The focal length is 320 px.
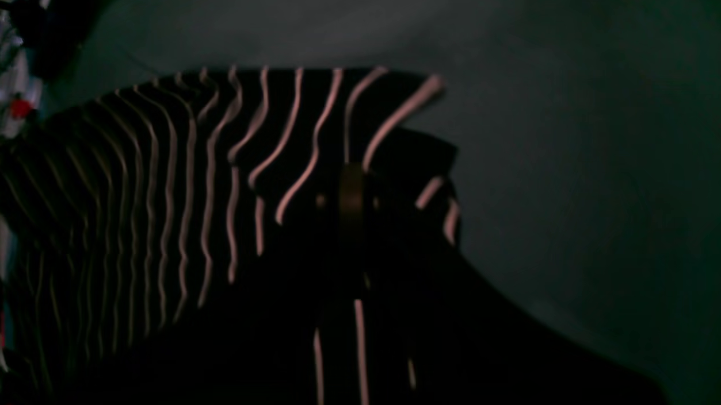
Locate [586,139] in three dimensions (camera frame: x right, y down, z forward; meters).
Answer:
(0.081, -0.022, 0.112)

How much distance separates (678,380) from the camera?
3.65 inches

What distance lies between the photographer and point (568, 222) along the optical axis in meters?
0.111

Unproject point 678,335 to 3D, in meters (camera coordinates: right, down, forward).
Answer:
(0.097, 0.041, 0.094)

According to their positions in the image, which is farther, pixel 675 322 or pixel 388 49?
pixel 388 49

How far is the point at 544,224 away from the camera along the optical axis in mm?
115

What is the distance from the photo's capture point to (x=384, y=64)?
0.157m

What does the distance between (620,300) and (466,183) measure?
6.4 cm

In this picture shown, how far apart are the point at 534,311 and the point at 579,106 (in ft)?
0.250

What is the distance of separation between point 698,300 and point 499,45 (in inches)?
4.37

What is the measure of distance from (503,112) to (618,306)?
0.260ft

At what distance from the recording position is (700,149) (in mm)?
96

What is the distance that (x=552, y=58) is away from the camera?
0.120m

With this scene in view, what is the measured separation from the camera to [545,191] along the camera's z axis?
0.116 m

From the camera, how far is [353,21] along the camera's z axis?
0.171m

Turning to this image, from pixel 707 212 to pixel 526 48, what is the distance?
82 mm

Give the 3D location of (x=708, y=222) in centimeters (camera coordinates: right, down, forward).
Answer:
(10.6, 0.6, 9.3)

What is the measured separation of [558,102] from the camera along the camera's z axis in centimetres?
11.7

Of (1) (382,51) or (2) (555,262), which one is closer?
(2) (555,262)

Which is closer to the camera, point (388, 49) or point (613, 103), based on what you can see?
point (613, 103)
